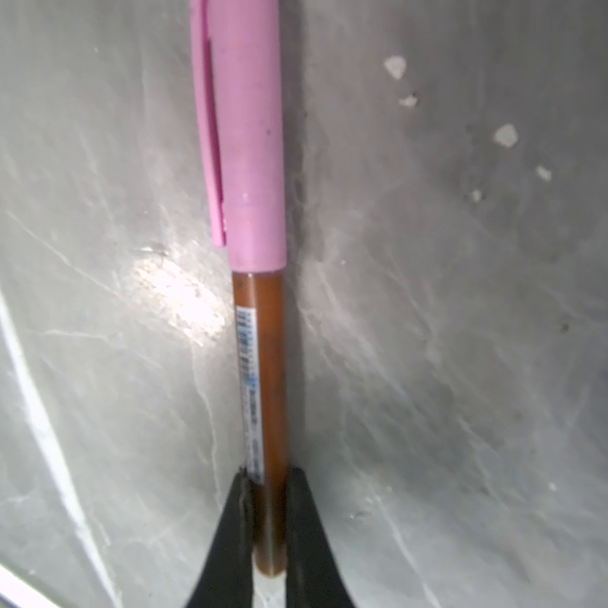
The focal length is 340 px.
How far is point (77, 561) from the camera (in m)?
0.11
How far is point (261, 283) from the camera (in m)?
0.07
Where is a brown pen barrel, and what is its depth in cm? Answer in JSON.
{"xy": [259, 290], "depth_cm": 7.4}
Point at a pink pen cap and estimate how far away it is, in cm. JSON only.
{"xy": [235, 47], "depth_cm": 6.3}
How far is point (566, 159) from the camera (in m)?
0.07
